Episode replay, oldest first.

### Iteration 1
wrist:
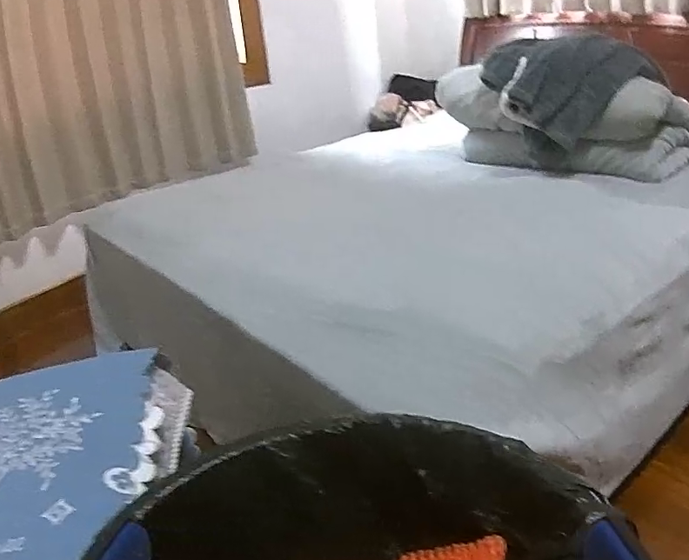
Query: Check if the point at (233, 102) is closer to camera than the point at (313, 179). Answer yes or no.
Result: No.
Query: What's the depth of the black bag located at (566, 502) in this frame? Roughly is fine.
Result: Around 27 centimeters.
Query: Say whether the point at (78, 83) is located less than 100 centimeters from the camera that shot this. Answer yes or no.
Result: No.

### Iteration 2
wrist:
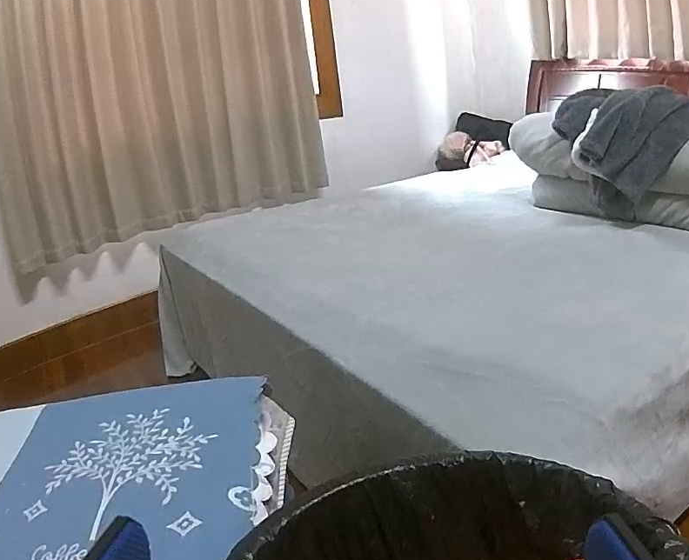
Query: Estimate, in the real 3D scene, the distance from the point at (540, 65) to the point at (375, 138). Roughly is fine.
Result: Around 100 centimeters.
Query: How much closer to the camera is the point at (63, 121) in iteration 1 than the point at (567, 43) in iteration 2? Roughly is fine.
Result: 43 centimeters.
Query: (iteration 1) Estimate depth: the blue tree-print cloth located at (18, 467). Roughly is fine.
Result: Around 42 centimeters.
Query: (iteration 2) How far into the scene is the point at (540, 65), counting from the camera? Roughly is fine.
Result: Around 262 centimeters.
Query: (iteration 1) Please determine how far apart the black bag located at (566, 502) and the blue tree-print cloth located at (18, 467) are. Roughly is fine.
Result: Around 47 centimeters.
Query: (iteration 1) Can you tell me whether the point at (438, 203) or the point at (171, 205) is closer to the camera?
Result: The point at (438, 203).
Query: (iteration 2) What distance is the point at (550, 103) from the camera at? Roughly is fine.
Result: Around 262 centimeters.
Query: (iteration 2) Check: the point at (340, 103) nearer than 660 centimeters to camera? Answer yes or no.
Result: Yes.
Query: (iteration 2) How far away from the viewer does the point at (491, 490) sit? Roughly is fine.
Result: Around 41 centimeters.
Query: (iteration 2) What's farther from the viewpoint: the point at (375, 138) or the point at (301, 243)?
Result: The point at (375, 138).
